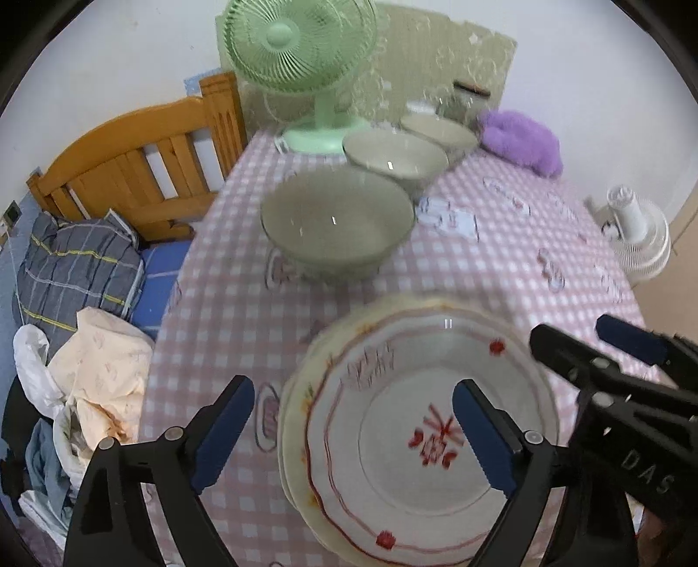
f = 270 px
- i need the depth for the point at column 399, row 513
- Around 132 mm.
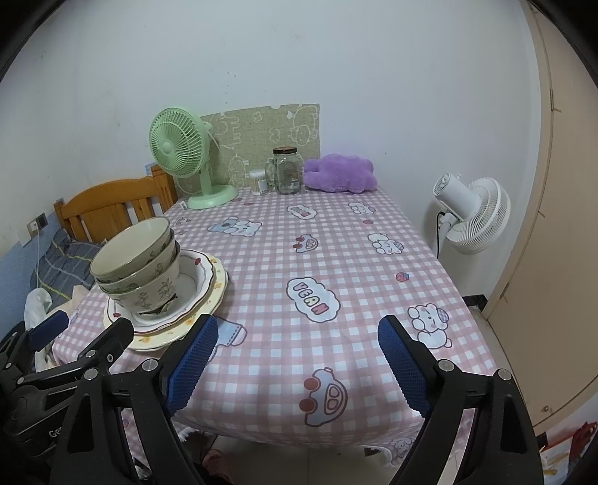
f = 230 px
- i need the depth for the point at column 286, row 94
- Around 599 mm.
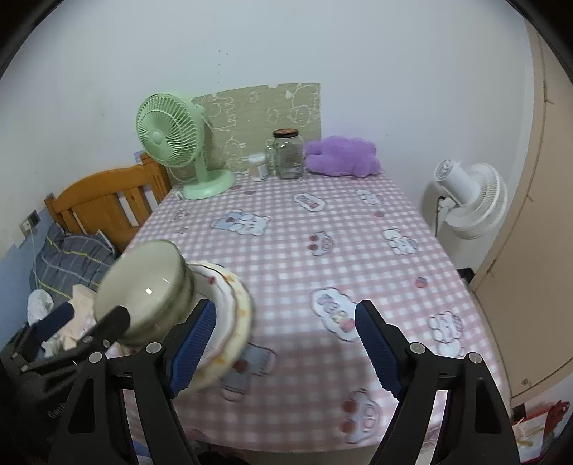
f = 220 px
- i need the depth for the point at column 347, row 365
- Around 234 mm.
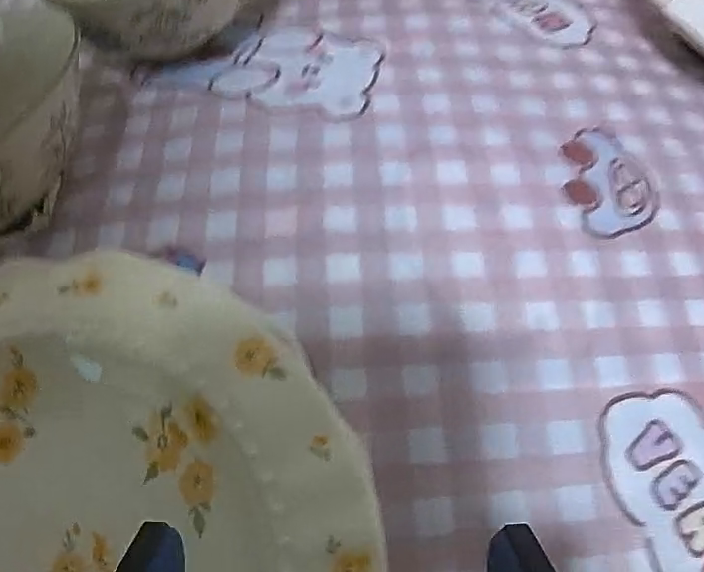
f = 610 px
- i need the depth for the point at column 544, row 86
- Around 299 mm.
